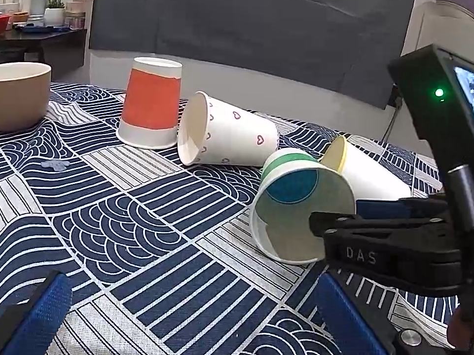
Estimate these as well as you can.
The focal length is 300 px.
Is the heart-print cup at (x=218, y=132) narrow enough for the robot's fingers, which open to 13 centimeters?
yes

Against the beige mug, is the heart-print cup at (x=218, y=132) positioned right or left in this shot?
right

Which side of the beige mug is the orange-banded cup at (x=150, y=115) on in the image, left or right?
right

